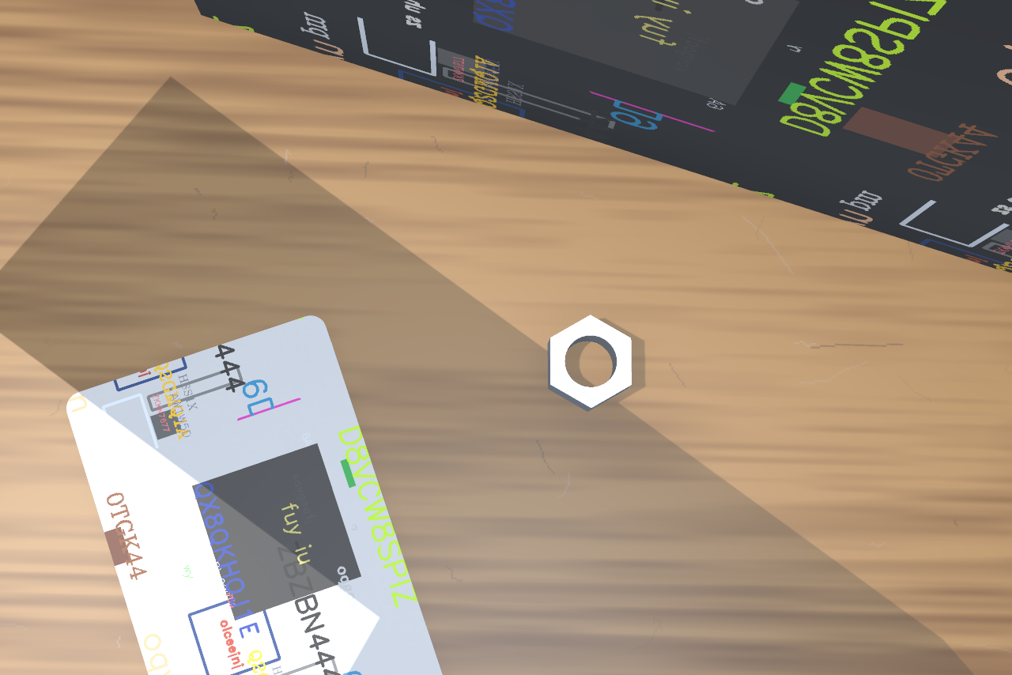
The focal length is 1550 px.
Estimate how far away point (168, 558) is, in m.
0.30
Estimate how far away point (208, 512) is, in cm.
30.7
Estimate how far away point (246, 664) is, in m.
0.30
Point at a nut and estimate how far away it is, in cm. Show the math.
Position in the image: (602, 337)
Edges: (589, 315), (589, 409)
Apparent size = 409 - 315 = 94 px
Real size ≈ 1.9 cm
Depth = focal length · real size / apparent size = 1550 · 1.9 / 94 = 31.3 cm
